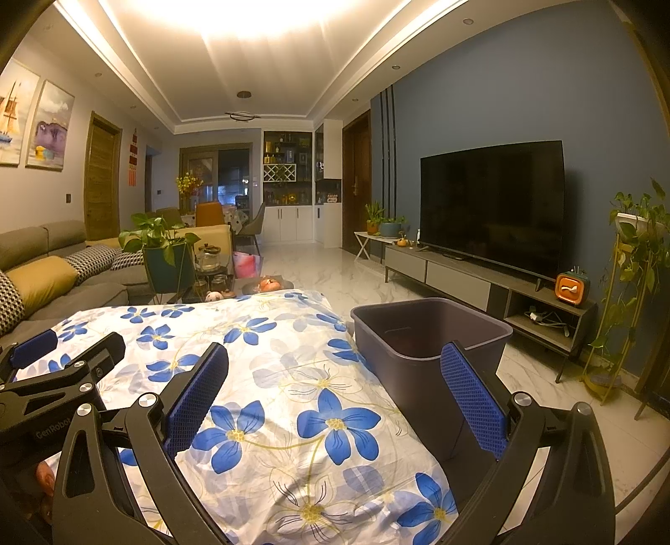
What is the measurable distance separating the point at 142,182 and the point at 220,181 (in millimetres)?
1606

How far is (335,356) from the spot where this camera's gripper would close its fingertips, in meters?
0.267

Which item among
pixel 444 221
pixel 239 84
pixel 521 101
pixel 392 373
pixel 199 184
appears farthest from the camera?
pixel 199 184

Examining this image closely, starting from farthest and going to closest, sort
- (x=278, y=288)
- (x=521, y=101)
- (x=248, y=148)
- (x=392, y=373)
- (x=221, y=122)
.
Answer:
(x=248, y=148)
(x=221, y=122)
(x=521, y=101)
(x=278, y=288)
(x=392, y=373)

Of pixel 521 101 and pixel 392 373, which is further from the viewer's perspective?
pixel 521 101

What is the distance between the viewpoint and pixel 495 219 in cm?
151.1

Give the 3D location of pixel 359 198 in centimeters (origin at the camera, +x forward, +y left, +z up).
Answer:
(403.5, -40.2, 123.4)

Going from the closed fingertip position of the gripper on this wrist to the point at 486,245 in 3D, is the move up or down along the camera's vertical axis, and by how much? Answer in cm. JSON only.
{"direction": "up", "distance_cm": 24.8}

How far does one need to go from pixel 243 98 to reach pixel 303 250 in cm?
281.1

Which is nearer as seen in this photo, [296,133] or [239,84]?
[239,84]

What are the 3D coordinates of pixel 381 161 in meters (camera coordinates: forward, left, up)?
(3.151, -0.623, 1.505)

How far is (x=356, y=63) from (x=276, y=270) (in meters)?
2.810

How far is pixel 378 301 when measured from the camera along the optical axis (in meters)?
2.125

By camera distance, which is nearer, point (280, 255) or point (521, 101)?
point (521, 101)

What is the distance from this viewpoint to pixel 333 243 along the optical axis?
4.785m

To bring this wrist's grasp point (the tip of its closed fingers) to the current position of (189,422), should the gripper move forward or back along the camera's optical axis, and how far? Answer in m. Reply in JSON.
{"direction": "back", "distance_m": 0.067}

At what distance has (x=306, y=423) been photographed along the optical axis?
0.831 ft

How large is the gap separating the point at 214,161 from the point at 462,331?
5232 millimetres

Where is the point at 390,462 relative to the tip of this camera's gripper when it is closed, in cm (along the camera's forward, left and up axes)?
(9.1, -5.9, -16.4)

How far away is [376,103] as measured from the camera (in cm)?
301.2

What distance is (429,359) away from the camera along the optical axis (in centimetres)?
28.8

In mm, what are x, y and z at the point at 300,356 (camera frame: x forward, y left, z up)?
(368, 51, -120)

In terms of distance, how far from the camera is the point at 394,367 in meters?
0.318

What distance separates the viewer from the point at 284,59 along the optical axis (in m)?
2.250

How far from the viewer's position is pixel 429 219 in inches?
86.98

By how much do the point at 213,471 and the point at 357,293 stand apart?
218.4 cm

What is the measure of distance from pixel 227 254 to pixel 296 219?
299.3 cm
